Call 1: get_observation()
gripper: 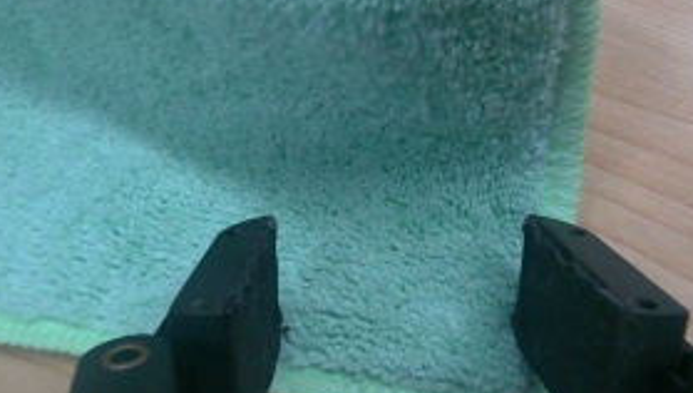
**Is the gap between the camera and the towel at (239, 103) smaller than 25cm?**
Yes.

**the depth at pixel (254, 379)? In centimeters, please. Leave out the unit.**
7.6

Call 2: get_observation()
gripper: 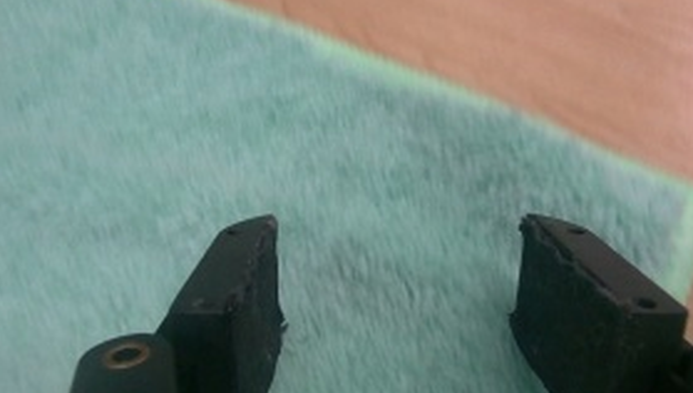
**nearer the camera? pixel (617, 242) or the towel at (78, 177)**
pixel (617, 242)

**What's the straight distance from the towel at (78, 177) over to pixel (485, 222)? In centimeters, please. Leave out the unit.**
10.7

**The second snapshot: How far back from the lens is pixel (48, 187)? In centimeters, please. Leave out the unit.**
14.4

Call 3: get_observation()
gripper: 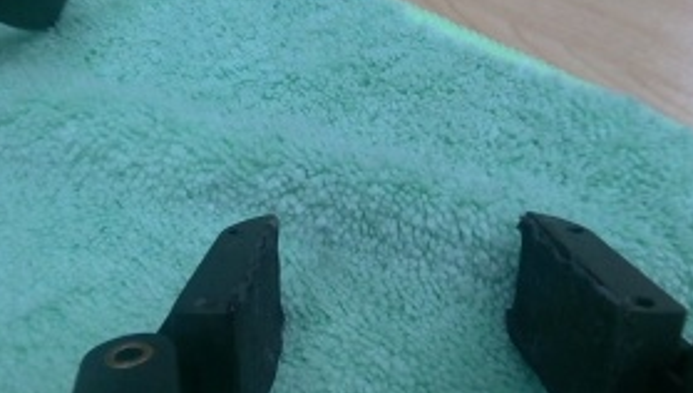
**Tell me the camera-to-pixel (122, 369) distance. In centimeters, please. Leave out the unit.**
6.2

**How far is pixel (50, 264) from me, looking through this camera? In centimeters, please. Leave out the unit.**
10.1

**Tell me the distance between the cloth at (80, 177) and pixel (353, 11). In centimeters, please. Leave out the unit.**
8.6

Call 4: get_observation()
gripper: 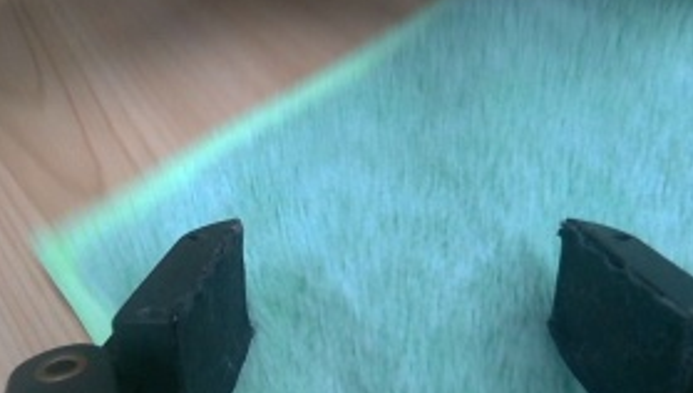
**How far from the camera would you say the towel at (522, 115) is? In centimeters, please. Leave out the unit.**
13.7

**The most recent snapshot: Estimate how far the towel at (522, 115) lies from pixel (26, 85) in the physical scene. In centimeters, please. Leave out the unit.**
13.6

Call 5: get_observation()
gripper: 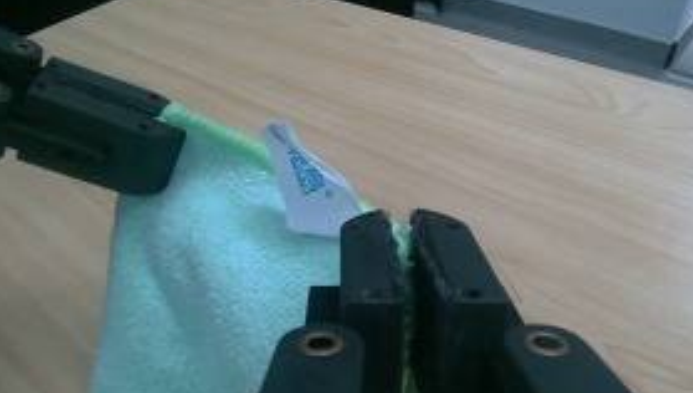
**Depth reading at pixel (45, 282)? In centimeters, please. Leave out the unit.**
26.3

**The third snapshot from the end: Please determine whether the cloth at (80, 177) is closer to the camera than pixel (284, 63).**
Yes.

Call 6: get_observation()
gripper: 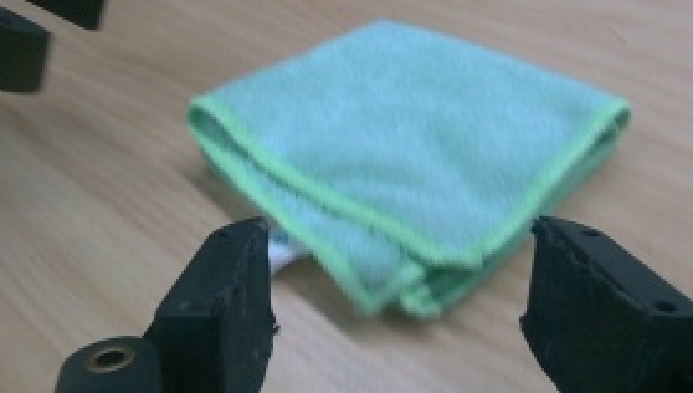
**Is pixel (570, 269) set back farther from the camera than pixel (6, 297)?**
No.

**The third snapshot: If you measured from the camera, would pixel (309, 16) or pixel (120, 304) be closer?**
pixel (120, 304)

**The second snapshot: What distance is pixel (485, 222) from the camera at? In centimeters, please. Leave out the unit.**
11.2

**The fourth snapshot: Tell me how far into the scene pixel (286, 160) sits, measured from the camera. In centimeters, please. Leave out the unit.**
13.4

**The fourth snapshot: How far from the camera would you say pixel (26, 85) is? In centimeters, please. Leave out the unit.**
15.4

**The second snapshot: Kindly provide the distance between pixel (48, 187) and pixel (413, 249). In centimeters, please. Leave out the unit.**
9.8

